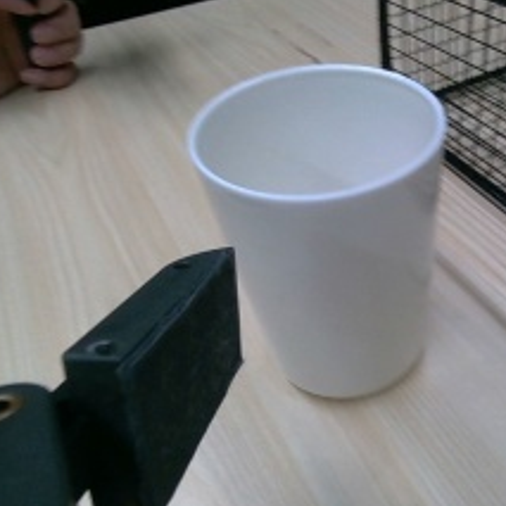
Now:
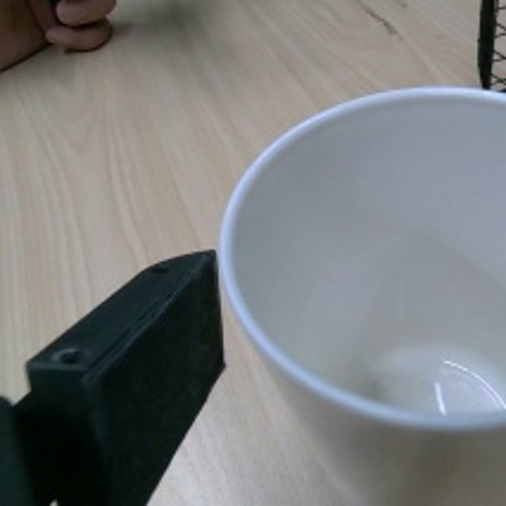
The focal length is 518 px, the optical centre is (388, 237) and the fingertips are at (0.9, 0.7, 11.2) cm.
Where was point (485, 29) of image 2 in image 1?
[385, 53]
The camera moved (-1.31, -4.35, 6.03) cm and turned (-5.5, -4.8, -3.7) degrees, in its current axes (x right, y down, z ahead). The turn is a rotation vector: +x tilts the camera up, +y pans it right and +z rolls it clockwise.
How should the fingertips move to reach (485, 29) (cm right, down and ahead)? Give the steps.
Same point in image 1: (385, 53)
Lens distortion: small
Corrected for the turn = (385, 53) rotated by (5.5, 4.8, 3.7) degrees = (443, -4)
Shift in x = 443 - 485 = -42 px
Pixels from centre = 443 - 388 = 55 px
Depth = (focal length * move right - pixels from centre * move ahead) / shift = (518 * (-1.31) - 55 * 6.03) / (-42) = (-678.58 - 331.65) / (-42) = -1010.23 / (-42) = 24.1 cm
Right of the camera = (x - centre x) * depth / focal length = (485 - 388) * 24.1 / 518 = 4.5 cm
Down from the camera = (y - centre y) * depth / focal length = (29 - 237) * 24.1 / 518 = -9.7 cm
From the fingertips = (right, down, depth) - fingertips = (4.5, -9.7, 24.1) - (0.9, 0.7, 11.2) = (3.6, -10.4, 12.9) cm
Would closing now pinch that exact spot? no
